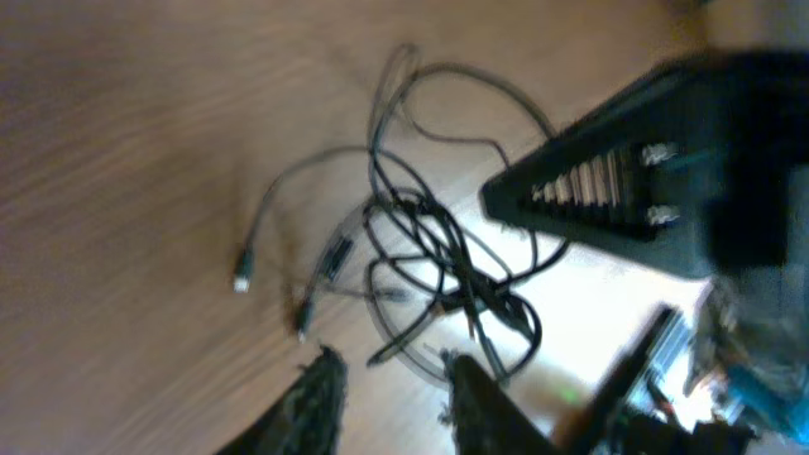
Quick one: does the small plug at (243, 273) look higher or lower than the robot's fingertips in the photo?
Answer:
The small plug at (243, 273) is higher in the photo.
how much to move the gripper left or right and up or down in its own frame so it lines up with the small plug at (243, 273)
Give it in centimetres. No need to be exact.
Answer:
You'd move 11 cm to the left and 8 cm down.
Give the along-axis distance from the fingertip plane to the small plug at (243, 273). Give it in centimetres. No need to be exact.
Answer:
That'd be 17 cm.
